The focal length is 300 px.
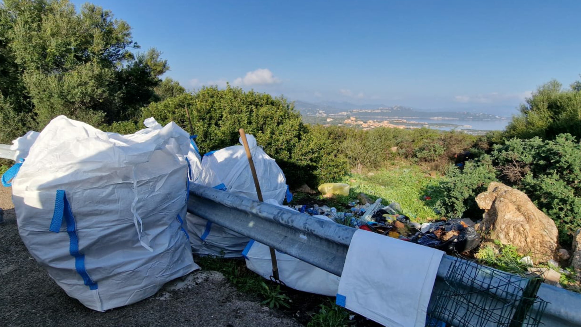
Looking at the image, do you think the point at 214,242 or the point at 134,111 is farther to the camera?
the point at 134,111

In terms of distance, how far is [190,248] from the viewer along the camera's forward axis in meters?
2.68

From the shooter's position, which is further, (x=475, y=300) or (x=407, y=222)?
(x=407, y=222)

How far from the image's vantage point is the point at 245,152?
3.45 metres

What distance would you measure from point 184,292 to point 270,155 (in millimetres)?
4580

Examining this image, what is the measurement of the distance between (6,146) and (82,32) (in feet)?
33.9

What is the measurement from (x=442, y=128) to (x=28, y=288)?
691 inches

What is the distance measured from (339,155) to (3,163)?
27.0 feet

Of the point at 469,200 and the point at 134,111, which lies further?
the point at 134,111

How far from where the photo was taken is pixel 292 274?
7.95ft

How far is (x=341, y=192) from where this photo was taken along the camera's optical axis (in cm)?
685

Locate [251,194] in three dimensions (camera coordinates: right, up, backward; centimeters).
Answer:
(-44, -35, -337)

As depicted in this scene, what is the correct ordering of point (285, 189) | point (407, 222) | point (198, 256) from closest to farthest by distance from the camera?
point (198, 256), point (285, 189), point (407, 222)

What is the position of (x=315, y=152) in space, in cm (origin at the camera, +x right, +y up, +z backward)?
(61, 27, -714)

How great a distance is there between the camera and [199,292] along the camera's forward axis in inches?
86.0

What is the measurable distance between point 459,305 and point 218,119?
6024mm

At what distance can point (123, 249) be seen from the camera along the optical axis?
6.77 ft

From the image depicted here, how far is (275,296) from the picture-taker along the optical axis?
7.12ft

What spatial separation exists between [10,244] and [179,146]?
209 cm

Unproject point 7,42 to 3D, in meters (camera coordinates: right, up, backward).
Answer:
(-9.61, 4.11, -10.12)

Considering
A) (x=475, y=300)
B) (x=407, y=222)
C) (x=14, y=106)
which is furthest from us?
(x=14, y=106)

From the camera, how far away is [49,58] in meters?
10.0

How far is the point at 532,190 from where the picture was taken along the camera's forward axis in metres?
5.20
